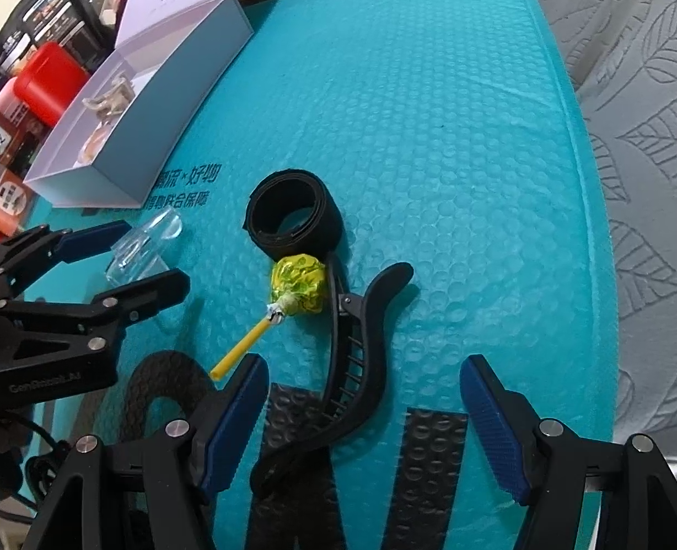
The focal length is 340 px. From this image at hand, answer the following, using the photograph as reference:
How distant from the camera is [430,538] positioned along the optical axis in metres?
0.100

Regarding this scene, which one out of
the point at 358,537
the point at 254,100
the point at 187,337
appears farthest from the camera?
the point at 254,100

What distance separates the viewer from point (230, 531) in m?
0.124

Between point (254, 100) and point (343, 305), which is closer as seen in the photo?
point (343, 305)

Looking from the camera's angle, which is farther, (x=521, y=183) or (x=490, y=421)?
(x=521, y=183)

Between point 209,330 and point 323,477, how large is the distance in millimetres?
92

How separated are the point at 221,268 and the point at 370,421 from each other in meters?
0.110

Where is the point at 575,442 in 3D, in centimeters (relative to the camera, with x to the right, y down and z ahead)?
(5.7, 4.2, 6.0)

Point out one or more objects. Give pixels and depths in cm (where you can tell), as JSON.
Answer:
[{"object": "yellow-wrapped lollipop", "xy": [299, 285], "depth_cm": 13.3}, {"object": "black rolled strap", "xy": [290, 219]}]

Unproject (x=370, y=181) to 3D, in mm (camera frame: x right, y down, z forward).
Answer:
(16, -48, 168)

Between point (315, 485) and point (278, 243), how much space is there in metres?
0.104

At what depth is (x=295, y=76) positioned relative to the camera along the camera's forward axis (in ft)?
0.736

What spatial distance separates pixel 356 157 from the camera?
177 millimetres

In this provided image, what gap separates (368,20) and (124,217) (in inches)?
10.12

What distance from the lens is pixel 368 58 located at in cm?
20.8

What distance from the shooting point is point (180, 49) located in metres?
0.214

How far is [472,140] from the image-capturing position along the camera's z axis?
6.17 inches

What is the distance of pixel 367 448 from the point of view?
124 millimetres
